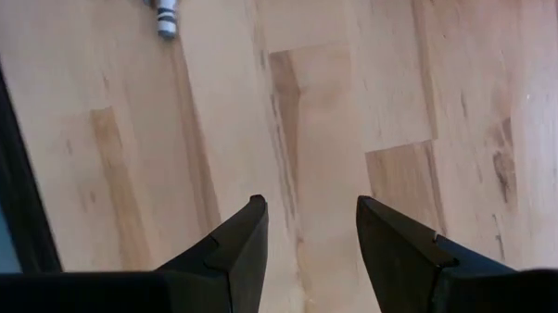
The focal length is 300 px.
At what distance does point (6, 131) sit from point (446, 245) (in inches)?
8.34

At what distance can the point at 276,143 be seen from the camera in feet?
0.554

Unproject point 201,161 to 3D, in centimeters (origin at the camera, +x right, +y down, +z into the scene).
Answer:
(-4.3, 0.3, 16.9)

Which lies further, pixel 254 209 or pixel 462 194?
pixel 462 194

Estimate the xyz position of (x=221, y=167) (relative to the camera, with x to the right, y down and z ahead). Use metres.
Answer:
(-0.032, 0.006, 0.170)

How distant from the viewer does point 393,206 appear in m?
0.174

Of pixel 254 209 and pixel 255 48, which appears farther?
pixel 255 48

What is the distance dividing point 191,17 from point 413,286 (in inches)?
6.28

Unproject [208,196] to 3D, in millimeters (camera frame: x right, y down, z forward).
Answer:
(-40, 23, 172)

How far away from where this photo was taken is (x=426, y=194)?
17.4 centimetres

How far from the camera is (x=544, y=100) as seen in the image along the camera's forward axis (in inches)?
6.63

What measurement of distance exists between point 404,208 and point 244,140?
102 mm

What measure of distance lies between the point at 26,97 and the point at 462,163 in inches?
9.68

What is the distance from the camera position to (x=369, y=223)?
90 mm

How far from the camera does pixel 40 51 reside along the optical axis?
0.161 m

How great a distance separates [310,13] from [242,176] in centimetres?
9.7

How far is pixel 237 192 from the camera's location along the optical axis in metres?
0.172

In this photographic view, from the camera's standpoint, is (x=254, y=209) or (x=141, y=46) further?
(x=141, y=46)

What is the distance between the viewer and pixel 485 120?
16.9cm

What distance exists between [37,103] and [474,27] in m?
0.243

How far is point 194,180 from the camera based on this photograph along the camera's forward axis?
0.559ft
